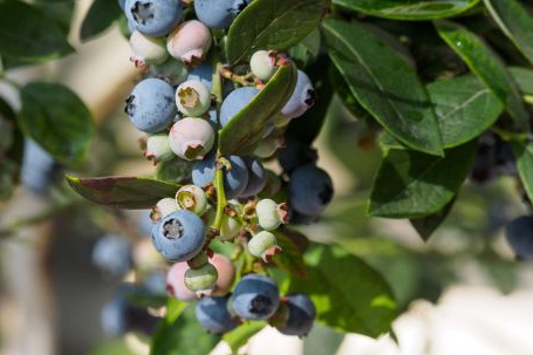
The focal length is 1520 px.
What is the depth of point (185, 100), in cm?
27.3
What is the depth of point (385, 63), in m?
0.299
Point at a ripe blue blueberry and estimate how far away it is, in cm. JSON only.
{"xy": [38, 168], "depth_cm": 46.2}
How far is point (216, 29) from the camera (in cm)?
28.0
